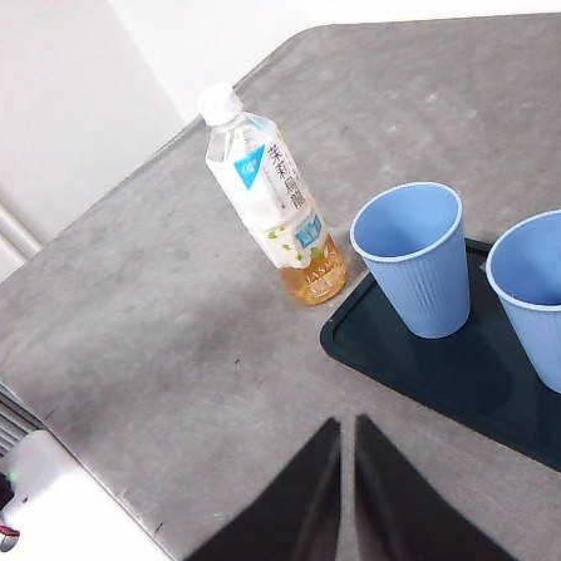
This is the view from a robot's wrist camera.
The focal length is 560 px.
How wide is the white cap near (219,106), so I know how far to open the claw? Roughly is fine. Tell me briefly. About 0.03 metres.
